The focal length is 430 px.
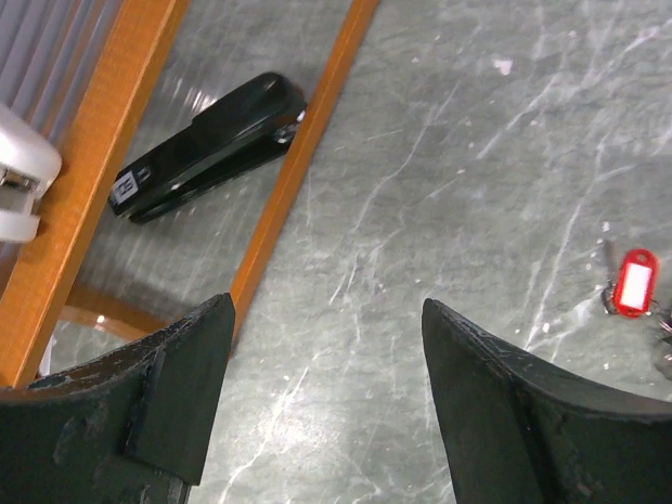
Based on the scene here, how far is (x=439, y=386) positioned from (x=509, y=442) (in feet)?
0.163

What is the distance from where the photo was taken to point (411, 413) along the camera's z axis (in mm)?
307

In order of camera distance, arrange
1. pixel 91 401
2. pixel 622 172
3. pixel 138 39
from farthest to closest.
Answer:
pixel 622 172
pixel 138 39
pixel 91 401

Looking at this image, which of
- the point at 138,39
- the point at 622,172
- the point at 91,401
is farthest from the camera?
the point at 622,172

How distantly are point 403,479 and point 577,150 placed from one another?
0.268 meters

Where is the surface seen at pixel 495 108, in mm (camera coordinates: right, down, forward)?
(116, -104, 307)

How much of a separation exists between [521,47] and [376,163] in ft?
0.441

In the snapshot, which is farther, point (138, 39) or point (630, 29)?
point (630, 29)

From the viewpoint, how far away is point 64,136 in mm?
162

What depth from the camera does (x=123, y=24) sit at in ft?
0.523

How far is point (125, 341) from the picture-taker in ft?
1.061

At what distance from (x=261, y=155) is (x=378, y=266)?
116 millimetres

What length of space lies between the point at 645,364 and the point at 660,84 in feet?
0.651

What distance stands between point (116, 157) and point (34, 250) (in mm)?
47

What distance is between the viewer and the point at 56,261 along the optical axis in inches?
6.22

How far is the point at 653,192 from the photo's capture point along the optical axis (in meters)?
0.299

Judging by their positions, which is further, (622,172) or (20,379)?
(622,172)

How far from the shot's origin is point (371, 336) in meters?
0.310

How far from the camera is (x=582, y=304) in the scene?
300 millimetres

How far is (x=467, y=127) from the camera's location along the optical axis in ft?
1.012

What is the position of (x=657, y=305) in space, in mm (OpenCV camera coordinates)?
(225, 37, 297)

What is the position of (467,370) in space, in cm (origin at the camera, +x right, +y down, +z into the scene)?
(3.1, 2.8, 10.1)
